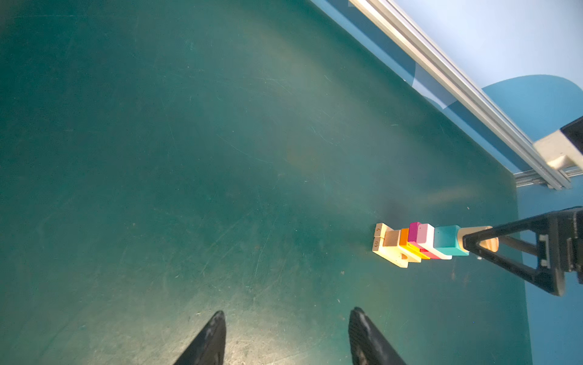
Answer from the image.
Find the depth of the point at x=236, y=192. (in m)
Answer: About 0.274 meters
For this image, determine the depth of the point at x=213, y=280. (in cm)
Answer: About 24.5 centimeters
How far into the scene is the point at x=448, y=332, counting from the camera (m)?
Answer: About 0.405 meters
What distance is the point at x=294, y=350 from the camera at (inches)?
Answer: About 10.7 inches
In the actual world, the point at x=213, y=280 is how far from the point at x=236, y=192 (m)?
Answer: About 0.105 meters
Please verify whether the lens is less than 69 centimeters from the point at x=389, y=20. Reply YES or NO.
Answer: YES
